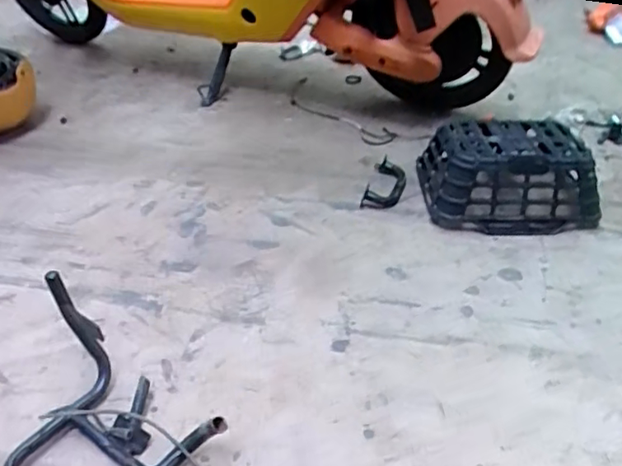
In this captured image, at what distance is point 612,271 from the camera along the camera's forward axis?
992 mm

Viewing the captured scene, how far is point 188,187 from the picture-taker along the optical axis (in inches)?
44.47

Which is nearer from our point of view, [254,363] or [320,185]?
[254,363]

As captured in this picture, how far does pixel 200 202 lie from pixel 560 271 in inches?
25.70

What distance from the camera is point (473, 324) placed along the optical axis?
901 mm

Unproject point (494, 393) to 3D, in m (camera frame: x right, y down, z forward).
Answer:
(0.253, 0.221, 0.800)

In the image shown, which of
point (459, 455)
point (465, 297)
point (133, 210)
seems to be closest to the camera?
point (459, 455)

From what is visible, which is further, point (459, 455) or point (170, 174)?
point (170, 174)

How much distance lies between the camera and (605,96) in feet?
4.908

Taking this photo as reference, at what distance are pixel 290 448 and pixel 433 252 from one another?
1.421 ft

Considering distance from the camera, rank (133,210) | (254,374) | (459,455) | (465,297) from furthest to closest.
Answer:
(133,210)
(465,297)
(254,374)
(459,455)

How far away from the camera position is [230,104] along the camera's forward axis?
136.1 centimetres

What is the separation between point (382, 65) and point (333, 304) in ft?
1.865

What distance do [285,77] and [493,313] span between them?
878 mm

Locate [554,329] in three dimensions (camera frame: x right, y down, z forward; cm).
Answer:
(36.7, 14.6, 87.9)

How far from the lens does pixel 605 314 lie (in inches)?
35.83

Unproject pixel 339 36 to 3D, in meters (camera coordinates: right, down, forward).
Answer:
(0.068, -0.481, 1.423)

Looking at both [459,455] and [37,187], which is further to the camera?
[37,187]

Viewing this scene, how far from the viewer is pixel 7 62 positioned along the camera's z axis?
1.202 m

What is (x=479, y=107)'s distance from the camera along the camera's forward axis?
1390mm

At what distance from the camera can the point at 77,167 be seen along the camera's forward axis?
114.6 cm

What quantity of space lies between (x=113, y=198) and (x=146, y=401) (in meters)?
0.452

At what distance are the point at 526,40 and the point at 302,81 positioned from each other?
1.787 ft
